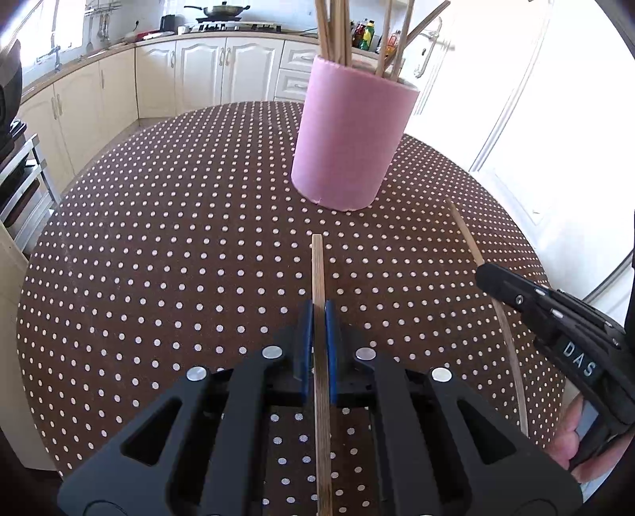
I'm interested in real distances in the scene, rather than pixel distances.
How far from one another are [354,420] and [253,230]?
0.432ft

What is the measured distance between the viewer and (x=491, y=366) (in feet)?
0.43

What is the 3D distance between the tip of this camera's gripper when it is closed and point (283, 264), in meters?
0.04

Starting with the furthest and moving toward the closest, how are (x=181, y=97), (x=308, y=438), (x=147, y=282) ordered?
(x=181, y=97) > (x=147, y=282) > (x=308, y=438)

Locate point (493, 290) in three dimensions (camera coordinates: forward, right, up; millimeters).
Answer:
(116, 102, -26)

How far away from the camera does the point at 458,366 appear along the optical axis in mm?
128

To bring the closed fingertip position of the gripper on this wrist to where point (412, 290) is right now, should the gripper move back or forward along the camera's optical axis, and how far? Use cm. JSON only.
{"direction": "forward", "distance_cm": 3.1}

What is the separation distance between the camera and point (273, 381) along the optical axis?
67mm

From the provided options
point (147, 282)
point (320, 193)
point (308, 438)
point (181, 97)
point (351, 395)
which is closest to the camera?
point (351, 395)

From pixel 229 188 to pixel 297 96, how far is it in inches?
63.60

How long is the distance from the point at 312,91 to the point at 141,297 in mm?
161

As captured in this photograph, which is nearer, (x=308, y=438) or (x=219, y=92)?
(x=308, y=438)

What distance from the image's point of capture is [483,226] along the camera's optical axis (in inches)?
9.65

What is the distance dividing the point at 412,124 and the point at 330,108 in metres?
0.69

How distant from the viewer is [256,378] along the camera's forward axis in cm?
6.4

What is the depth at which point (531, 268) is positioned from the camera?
0.22 metres

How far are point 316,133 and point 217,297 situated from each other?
116 mm

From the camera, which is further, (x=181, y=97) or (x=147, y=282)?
(x=181, y=97)

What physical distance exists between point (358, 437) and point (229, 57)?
1842 mm

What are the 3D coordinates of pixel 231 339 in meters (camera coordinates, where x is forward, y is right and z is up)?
(0.115, -0.045, -0.048)

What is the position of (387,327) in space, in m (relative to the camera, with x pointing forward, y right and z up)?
(0.139, 0.041, -0.049)

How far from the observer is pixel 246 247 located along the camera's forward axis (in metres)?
0.15

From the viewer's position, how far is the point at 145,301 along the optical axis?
0.11m

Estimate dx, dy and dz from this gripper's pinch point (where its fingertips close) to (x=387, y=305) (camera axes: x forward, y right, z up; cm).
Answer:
(1.9, 4.3, -0.3)

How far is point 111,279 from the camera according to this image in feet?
0.37

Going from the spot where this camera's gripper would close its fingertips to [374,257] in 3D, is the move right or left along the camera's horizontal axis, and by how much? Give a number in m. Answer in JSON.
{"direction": "right", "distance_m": 0.039}

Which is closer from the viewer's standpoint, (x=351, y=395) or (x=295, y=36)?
(x=351, y=395)
